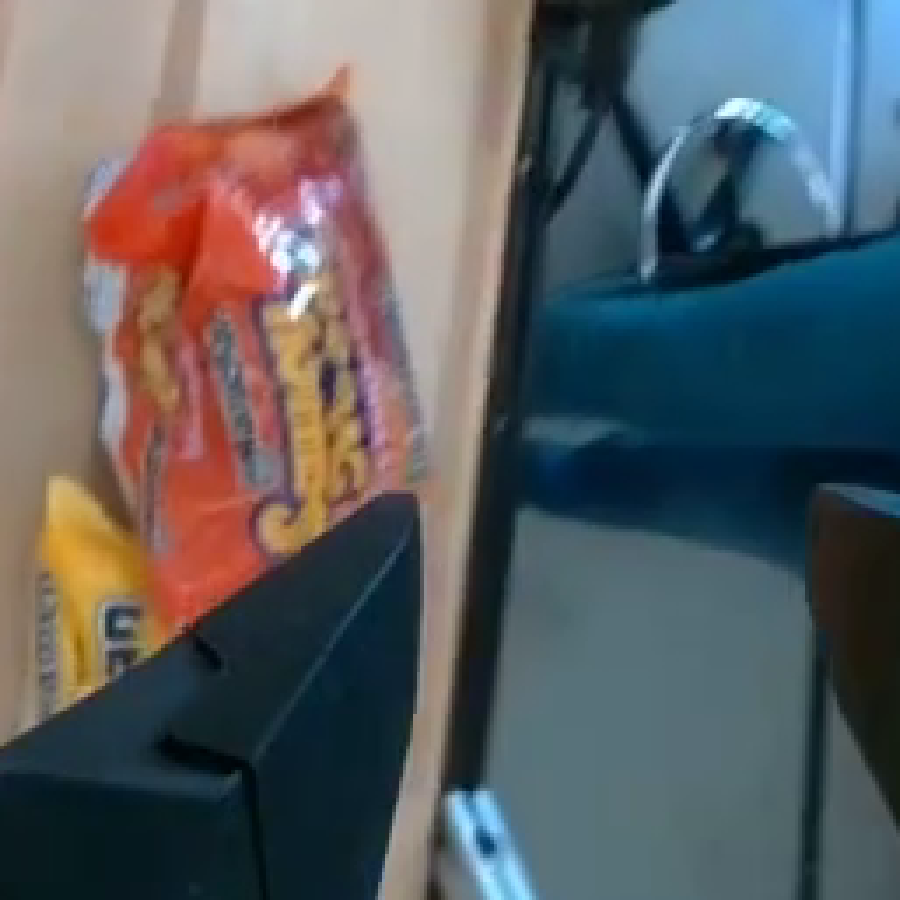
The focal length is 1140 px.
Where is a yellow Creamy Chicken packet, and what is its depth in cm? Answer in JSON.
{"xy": [103, 632], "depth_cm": 27.1}
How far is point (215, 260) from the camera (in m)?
0.281
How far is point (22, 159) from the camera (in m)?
0.304
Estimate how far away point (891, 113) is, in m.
2.272
